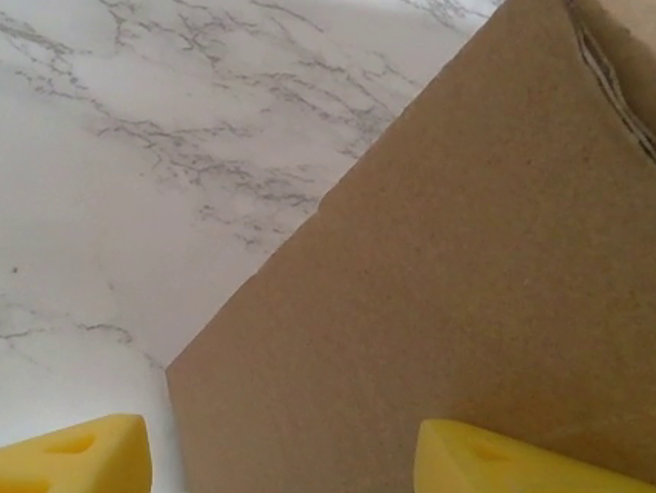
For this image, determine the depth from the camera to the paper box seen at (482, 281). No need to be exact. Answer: The paper box seen at (482, 281) sits 9 cm from the camera.
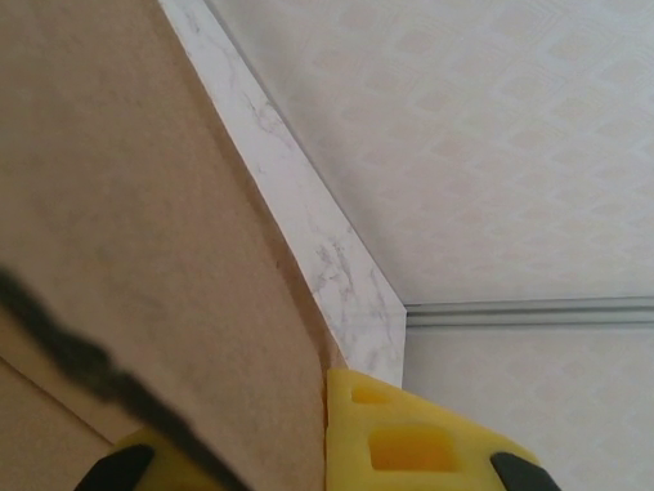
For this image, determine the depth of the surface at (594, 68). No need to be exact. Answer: The surface at (594, 68) sits 38 cm from the camera.
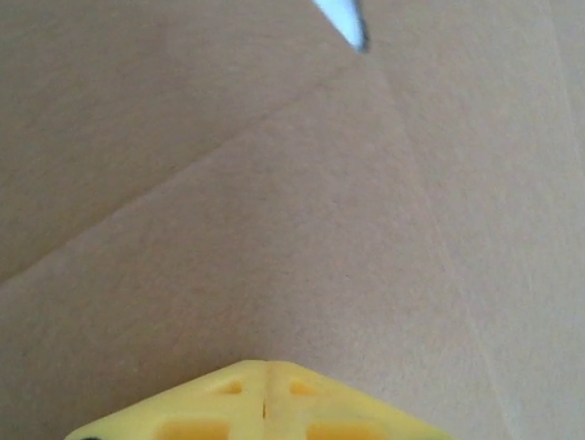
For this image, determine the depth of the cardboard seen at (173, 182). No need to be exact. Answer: The cardboard seen at (173, 182) sits 8 cm from the camera.
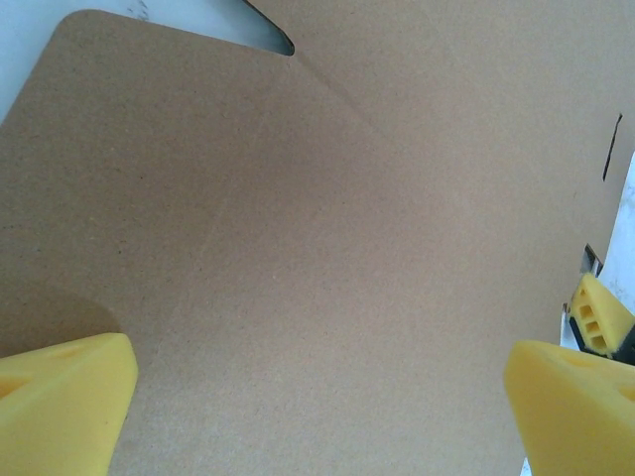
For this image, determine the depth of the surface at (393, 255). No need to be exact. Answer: The surface at (393, 255) sits 16 cm from the camera.
